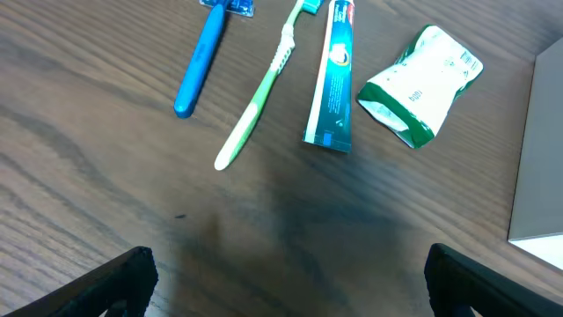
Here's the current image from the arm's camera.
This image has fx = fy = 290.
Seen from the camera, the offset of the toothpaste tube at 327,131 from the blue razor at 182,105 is 94 millimetres to the right, 16 millimetres down and 9 millimetres forward.
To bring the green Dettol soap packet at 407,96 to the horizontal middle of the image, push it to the left.
